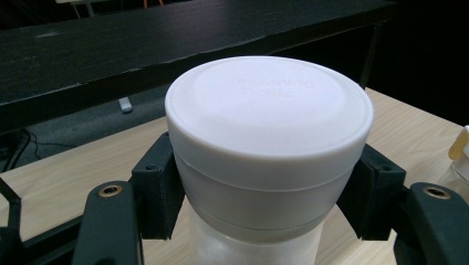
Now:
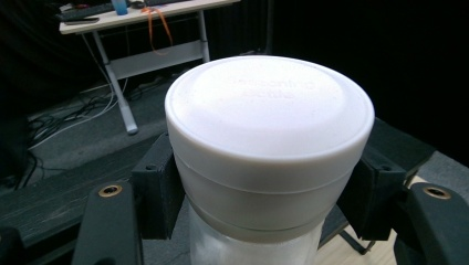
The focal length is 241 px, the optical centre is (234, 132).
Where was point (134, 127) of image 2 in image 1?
[128, 106]
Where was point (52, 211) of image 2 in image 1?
[45, 32]
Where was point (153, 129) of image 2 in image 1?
[148, 108]
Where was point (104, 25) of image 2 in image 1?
out of view
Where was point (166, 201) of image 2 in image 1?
on the gripper
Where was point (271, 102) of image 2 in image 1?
moved
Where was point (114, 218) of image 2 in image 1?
on the gripper
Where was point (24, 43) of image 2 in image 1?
[19, 20]
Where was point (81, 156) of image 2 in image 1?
[75, 132]
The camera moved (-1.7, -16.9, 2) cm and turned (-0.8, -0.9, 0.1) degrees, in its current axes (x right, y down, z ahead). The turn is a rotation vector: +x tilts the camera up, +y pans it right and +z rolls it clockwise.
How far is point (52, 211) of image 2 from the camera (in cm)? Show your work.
Match in image 1: (45, 32)
Lens distortion: small
Without the rotation = (45, 32) rotated by (0.8, 0.9, -0.1) degrees = (50, 30)
Disparity in y = 30 - 211 = -181 px
Pixels from centre = 30 - 132 = -102 px
Depth = (focal length * move down - pixels from centre * move ahead) / disparity = (241 * (-16.9) - (-102) * 2) / (-181) = (-4072.9 - (-204)) / (-181) = -3868.9 / (-181) = 21.4 cm
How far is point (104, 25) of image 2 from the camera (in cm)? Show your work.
Match in image 1: out of view, so can't triangulate
Estimated depth ≈ 121.6 cm
